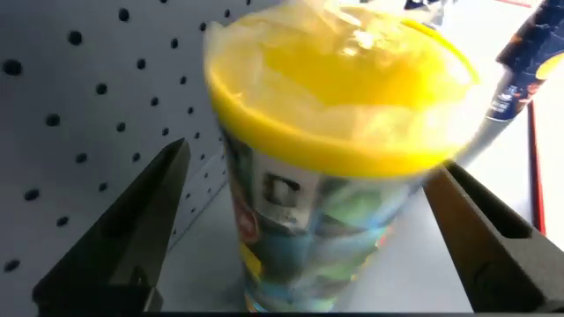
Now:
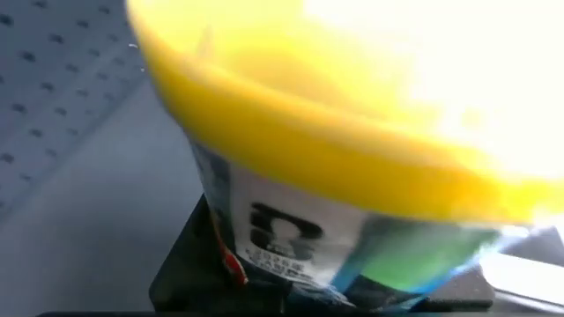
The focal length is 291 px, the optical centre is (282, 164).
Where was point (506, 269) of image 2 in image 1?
out of view
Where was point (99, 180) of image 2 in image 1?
[228, 242]
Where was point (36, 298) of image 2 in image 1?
out of view
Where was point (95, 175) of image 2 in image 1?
[225, 236]
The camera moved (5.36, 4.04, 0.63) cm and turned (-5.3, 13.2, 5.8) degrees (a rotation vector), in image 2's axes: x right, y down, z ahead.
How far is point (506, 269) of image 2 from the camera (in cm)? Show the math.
In image 1: out of view, so can't triangulate
Estimated depth ≈ 39.6 cm
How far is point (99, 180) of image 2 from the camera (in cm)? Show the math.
In image 1: (228, 242)
Lens distortion: small
Without the rotation = (228, 242) rotated by (5.3, -13.2, -5.8) degrees = (164, 227)
Shift in x = 164 - 99 = 65 px
Pixels from centre = 164 - 282 = -118 px
Depth = (focal length · move right - pixels from centre · move ahead) / shift = (291 · 5.36 - (-118) · 0.63) / 65 = (1559.76 - (-74.34)) / 65 = 1634.1 / 65 = 25.1 cm
